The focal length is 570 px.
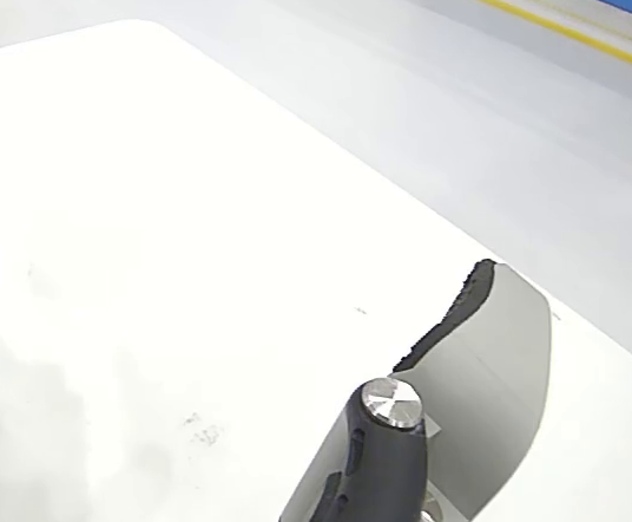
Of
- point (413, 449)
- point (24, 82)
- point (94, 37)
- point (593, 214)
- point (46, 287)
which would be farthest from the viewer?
point (593, 214)

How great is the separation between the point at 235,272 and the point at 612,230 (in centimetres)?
153.8

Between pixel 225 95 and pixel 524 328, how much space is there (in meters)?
0.612

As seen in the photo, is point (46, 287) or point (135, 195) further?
point (135, 195)

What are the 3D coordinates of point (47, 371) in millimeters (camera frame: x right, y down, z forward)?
(-186, 82, 365)

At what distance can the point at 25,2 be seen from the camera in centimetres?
216.2

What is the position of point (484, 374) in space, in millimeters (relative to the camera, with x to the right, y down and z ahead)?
(23, 17, 95)

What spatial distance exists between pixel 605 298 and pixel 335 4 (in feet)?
5.443

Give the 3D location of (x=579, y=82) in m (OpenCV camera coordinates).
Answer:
(0.915, -0.635, 2.386)

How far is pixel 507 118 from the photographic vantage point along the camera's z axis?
210.5cm

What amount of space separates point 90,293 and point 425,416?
1.252 ft

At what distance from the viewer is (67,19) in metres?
2.114

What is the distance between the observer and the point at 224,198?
536 millimetres

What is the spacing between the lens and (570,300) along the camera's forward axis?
1.542 m

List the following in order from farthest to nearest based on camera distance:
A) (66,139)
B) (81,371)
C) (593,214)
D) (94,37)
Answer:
(593,214)
(94,37)
(66,139)
(81,371)

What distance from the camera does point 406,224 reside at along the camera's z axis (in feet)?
1.831

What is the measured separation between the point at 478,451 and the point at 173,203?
45.5cm

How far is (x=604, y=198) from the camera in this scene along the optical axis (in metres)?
1.875

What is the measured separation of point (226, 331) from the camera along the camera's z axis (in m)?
0.429

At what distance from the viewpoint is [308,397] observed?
40.7 centimetres

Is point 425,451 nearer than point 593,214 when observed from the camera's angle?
Yes

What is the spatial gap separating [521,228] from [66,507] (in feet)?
5.068

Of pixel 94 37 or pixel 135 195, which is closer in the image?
pixel 135 195
